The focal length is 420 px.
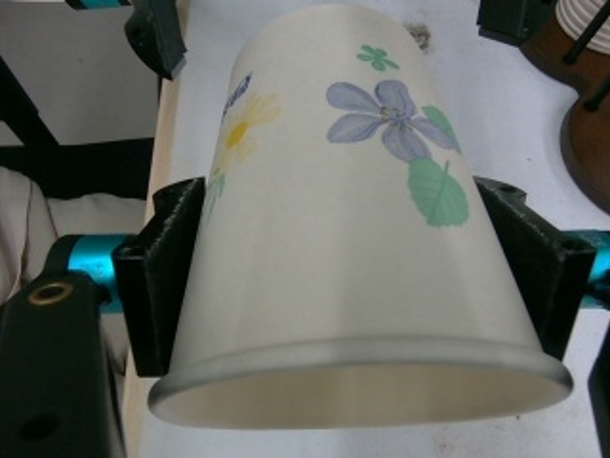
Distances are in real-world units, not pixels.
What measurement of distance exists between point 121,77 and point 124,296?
1.27 metres

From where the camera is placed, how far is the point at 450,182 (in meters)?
0.07

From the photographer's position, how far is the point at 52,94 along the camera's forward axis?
3.771ft

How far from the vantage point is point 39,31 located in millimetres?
1246

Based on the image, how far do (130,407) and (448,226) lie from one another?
0.660ft

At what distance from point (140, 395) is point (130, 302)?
0.16m

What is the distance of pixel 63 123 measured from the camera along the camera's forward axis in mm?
1107

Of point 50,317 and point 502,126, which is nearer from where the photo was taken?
point 50,317

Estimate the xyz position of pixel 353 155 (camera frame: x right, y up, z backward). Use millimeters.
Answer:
(7, 11, -63)

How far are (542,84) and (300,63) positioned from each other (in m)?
0.26

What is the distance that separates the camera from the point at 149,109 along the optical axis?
1.11 meters

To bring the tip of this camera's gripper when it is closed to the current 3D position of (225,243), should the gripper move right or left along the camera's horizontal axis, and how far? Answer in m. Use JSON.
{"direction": "left", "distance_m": 0.020}

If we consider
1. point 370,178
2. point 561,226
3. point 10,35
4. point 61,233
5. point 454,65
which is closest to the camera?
point 370,178

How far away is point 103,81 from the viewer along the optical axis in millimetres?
1160

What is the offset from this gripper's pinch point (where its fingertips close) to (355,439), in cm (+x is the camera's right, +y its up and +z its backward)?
(1.6, -9.3, -8.3)

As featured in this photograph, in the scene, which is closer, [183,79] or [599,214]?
[599,214]

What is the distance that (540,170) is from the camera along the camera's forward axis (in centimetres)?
24.9

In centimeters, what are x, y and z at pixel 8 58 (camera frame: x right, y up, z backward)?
(-88.0, 50.7, -121.1)

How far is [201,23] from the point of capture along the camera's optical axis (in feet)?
1.00

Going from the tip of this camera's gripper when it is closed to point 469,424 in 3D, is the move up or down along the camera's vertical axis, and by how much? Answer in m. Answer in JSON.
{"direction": "down", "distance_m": 0.086}

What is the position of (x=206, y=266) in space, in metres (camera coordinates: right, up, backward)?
(-0.015, -0.006, -0.065)

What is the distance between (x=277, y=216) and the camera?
0.06 metres

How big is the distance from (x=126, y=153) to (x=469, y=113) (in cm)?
41.2

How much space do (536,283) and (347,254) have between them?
1.75 inches

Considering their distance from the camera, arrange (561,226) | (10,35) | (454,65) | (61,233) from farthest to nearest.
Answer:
(10,35)
(61,233)
(454,65)
(561,226)

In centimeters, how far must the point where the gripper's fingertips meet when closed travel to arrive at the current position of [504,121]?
20.7
